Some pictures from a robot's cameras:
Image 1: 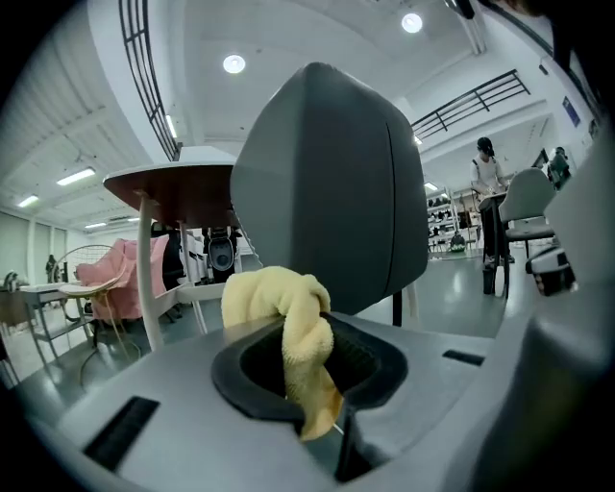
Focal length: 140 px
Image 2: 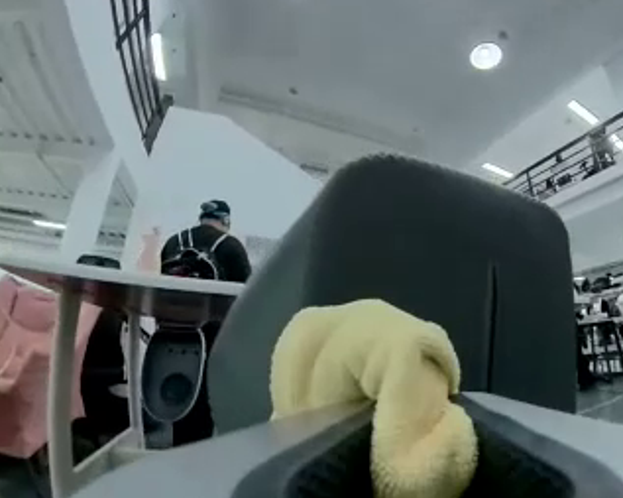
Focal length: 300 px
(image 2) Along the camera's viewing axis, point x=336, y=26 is 15.9 ft out.
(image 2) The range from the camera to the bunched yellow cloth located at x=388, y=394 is 0.3 ft.
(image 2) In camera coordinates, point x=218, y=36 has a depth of 16.9 ft.
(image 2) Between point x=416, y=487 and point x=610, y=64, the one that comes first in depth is point x=416, y=487.
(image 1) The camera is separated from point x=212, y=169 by 0.9 ft.
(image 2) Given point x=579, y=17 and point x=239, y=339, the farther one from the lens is point x=579, y=17.
